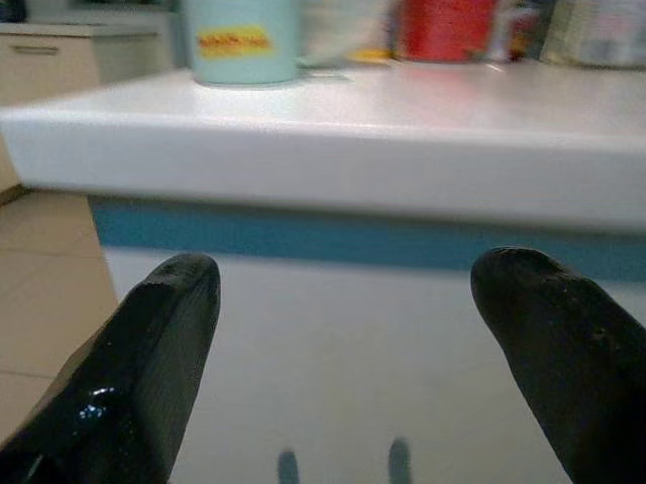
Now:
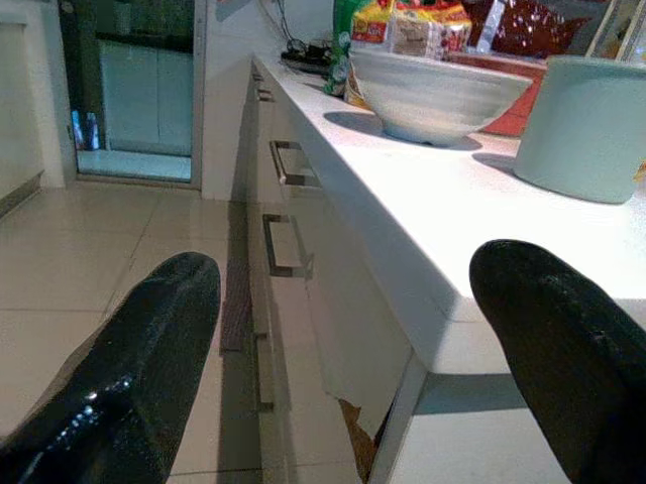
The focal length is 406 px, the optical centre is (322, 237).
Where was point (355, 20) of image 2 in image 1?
out of view
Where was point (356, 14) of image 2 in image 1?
out of view
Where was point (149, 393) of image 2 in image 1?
on the gripper
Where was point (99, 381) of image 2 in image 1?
on the gripper
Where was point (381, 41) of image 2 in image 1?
out of view
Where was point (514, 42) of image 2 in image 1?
out of view
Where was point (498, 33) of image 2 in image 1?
out of view
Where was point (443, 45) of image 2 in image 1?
out of view
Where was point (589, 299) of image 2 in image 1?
on the gripper
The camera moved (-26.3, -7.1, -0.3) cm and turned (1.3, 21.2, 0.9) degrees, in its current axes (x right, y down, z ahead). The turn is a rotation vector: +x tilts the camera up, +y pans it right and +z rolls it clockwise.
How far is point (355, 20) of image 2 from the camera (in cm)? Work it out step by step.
In image 1: out of view, so can't triangulate
Estimated depth ≈ 53.8 cm
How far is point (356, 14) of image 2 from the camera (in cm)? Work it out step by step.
In image 1: out of view, so can't triangulate
Estimated depth ≈ 53.8 cm
